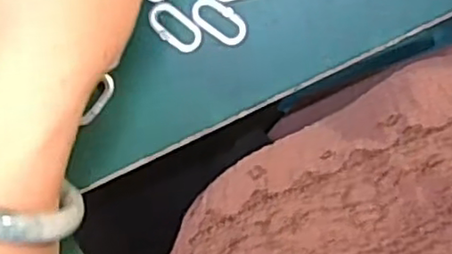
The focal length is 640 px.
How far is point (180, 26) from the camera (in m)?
0.280
